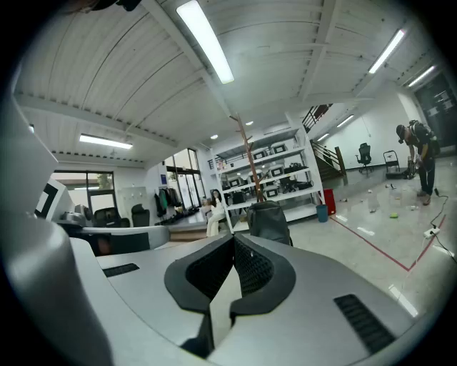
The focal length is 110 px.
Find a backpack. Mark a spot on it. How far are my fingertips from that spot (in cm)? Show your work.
Where the fingertips would meet: at (226, 233), depth ≈ 10.7 cm
Backpack: at (268, 221), depth ≈ 74.1 cm
Forward = object depth - fingertip depth = 74.1 - 10.7 = 63.4 cm
Right of the fingertips ≈ 26.1 cm
Down from the fingertips ≈ 23.0 cm
Total distance = √(forward² + right² + down²) = √(63.4² + 26.1² + 23.0²) = 72.3 cm
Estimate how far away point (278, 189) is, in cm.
208.8
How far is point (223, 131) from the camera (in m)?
2.847
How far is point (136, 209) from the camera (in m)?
1.502
